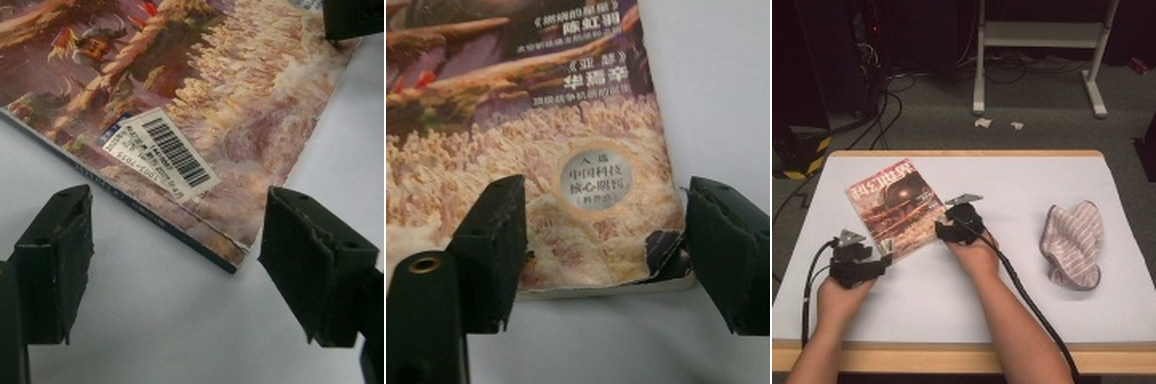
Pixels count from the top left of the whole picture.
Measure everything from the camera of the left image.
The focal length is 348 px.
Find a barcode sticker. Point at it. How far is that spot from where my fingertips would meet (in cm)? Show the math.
Where the fingertips would meet: pixel (175, 212), depth ≈ 11.2 cm
Barcode sticker: pixel (163, 151), depth ≈ 12.5 cm
Forward = object depth - fingertip depth = 12.5 - 11.2 = 1.3 cm
Right of the fingertips ≈ -0.3 cm
Down from the fingertips ≈ -2.1 cm
Total distance = √(forward² + right² + down²) = √(1.3² + (-0.3)² + (-2.1)²) = 2.5 cm
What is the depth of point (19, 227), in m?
0.112
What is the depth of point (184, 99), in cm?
13.8
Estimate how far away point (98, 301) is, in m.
0.104
